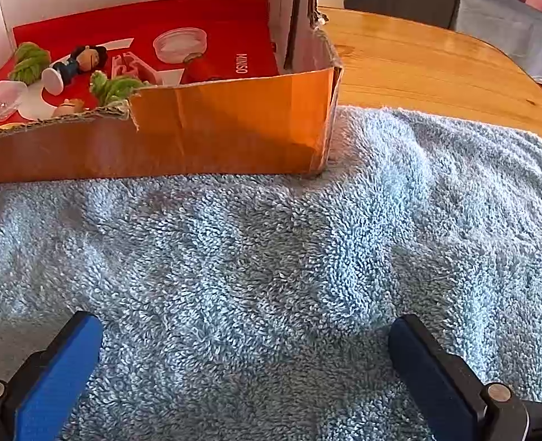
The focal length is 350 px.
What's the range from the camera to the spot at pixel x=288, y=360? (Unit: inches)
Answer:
4.1
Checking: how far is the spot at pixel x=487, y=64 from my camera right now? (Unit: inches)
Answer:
12.5
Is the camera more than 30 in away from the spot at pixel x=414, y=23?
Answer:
no
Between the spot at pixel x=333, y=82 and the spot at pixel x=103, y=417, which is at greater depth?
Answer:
spot at pixel x=333, y=82
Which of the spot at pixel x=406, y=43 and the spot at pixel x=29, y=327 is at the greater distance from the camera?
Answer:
spot at pixel x=406, y=43
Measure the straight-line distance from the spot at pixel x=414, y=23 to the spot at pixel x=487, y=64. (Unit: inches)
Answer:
4.3
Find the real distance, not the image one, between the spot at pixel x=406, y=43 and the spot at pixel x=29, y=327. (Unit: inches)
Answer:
15.0
